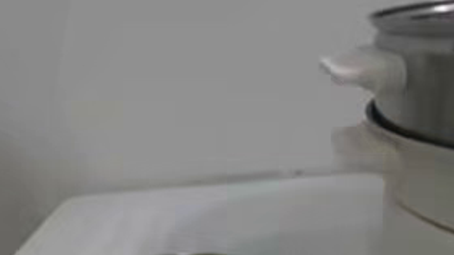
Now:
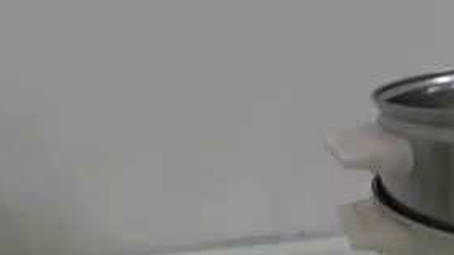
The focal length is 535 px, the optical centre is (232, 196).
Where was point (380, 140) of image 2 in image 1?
[375, 56]
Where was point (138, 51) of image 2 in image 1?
out of view
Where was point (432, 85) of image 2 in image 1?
[431, 14]
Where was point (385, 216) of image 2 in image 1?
[377, 137]
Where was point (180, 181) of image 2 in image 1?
[178, 115]
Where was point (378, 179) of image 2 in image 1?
[373, 103]
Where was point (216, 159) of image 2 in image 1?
[214, 94]
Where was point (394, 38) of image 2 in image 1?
out of view
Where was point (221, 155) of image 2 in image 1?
[219, 89]
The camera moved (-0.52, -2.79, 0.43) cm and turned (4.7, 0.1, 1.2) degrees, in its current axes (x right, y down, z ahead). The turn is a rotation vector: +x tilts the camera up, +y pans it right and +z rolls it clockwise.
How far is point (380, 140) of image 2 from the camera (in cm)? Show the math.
In image 1: (375, 56)
Lens distortion: small
Corrected for the turn = (375, 56) rotated by (-4.7, -0.1, -1.2) degrees = (369, 99)
Disparity in y = 99 − 140 = -41 px
Pixels from centre = 99 − 196 = -97 px
Depth = (focal length × move down − pixels from centre × move ahead) ÷ disparity = (535 × (-2.79) − (-97) × 0.43) ÷ (-41) = (-1492.65 − (-41.71)) ÷ (-41) = -1450.94 ÷ (-41) = 35.4 cm
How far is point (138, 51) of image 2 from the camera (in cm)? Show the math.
In image 1: out of view, so can't triangulate
Depth ≈ 67.0 cm
